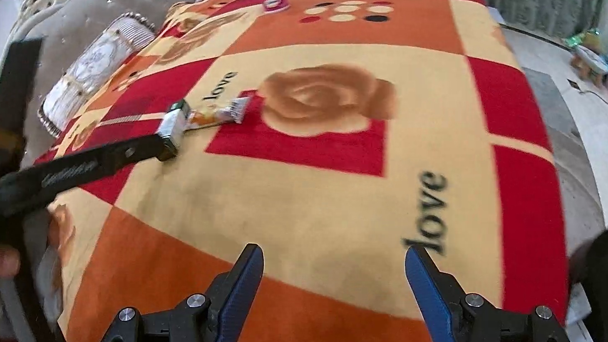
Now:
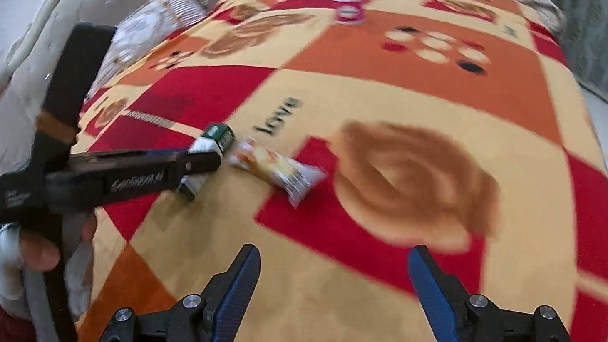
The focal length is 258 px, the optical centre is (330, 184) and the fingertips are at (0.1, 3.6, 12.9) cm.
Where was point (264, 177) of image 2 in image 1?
[211, 125]
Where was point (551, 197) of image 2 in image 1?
[451, 87]
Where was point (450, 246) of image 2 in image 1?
[353, 129]
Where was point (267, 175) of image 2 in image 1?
[213, 124]
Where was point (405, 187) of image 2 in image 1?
[315, 103]
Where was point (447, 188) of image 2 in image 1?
[349, 95]
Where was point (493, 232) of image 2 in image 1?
[392, 115]
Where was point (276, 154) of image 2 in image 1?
[219, 109]
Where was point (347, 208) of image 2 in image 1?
[271, 125]
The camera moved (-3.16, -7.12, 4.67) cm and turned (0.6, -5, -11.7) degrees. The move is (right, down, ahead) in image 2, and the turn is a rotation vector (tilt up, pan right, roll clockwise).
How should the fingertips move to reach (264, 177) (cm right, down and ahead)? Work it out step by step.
Match in image 1: (211, 125)
Lens distortion: too large to triangulate
Estimated depth ≈ 18.5 cm
Right of the camera ≈ -4.9 cm
Down from the camera ≈ -0.5 cm
From the fingertips = (right, down, depth) − fingertips = (-4.9, -0.5, 18.5) − (0.1, 3.6, 12.9) = (-5.0, -4.1, 5.6) cm
Is that point where the fingertips would close? no
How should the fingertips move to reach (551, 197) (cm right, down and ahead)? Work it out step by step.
Match in image 1: (451, 87)
Lens distortion: too large to triangulate
Estimated depth ≈ 14.7 cm
Right of the camera ≈ 17.4 cm
Down from the camera ≈ 1.1 cm
From the fingertips = (right, down, depth) − fingertips = (17.4, 1.1, 14.7) − (0.1, 3.6, 12.9) = (17.3, -2.5, 1.8) cm
Is that point where the fingertips would close? no
